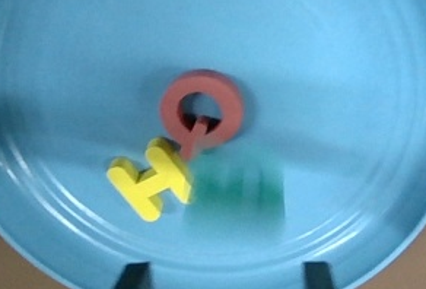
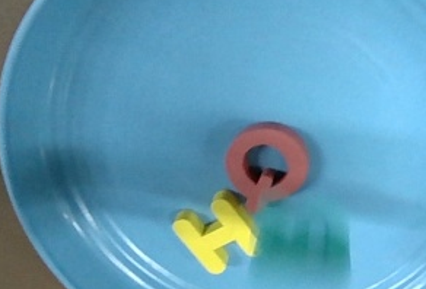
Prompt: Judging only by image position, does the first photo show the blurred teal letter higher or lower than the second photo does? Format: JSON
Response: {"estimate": "higher"}

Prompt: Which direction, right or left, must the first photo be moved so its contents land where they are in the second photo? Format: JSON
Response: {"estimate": "right"}

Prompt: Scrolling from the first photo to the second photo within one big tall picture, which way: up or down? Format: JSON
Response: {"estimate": "up"}

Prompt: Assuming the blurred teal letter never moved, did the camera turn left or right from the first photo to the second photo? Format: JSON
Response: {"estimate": "left"}

